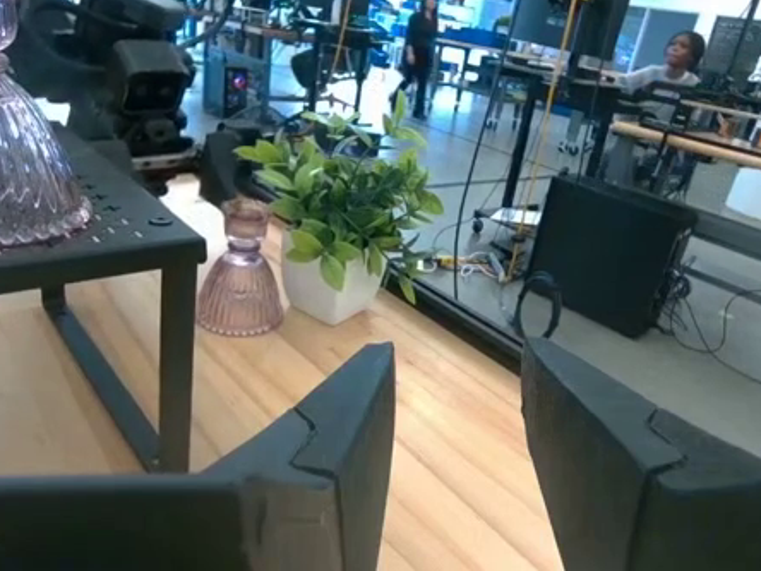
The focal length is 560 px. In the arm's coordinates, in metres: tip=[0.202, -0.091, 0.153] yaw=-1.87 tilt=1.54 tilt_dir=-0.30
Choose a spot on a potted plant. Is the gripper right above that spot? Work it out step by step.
Potted plant: pixel (353, 199)
Going straight down, the gripper lands: below the image
Offset right in the image ≈ -0.045 m
Offset up in the image ≈ 0.308 m
Image right, in the arm's axes = (cos(yaw), sin(yaw)) = (cos(-1.87), sin(-1.87)) = (-0.295, -0.956)
Image up, in the arm's axes = (-sin(yaw), cos(yaw)) = (0.956, -0.295)
Move = offset right * image right + offset up * image up = -0.045 * (-0.295, -0.956) + 0.308 * (0.956, -0.295) = (0.308, -0.048) m
New position = tip + move = (0.202, -0.091) + (0.308, -0.048) = (0.510, -0.139) m
Distance to move = sqrt(0.308^2 + (-0.048)^2) = 0.312 m
Lined up (within 0.02 m)? 0.312 >= 0.02, so no
